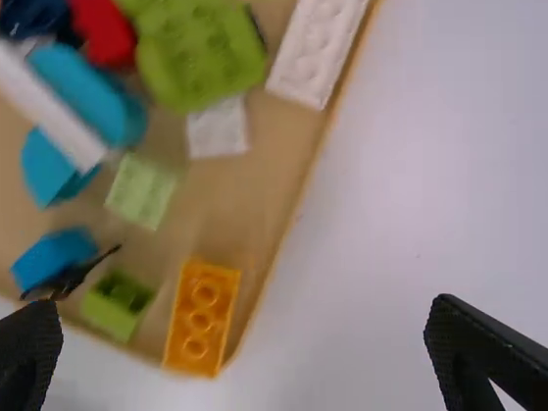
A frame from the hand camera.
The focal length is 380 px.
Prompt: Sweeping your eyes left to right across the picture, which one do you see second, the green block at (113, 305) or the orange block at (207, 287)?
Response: the orange block

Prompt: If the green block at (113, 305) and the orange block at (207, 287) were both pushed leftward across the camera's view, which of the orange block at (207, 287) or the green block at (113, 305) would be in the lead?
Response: the green block

